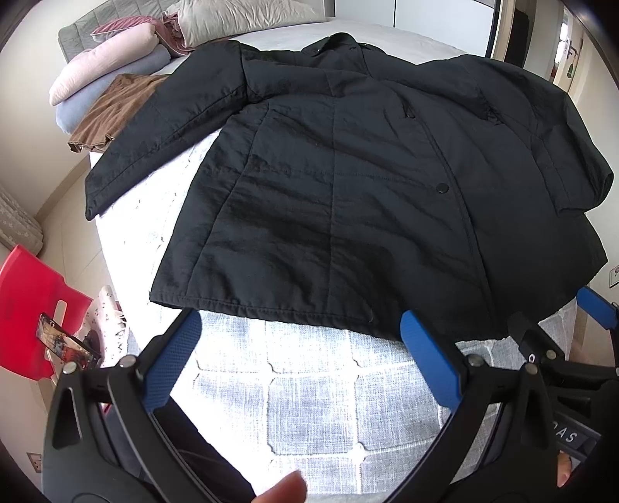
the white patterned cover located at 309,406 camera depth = 17.0 cm.
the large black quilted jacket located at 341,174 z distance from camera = 28.4 cm.
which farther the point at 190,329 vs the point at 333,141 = The point at 333,141.
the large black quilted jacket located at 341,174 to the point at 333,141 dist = 6.5 cm.
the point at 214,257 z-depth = 21.9 cm.
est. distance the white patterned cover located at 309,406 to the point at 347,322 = 8.0 cm.
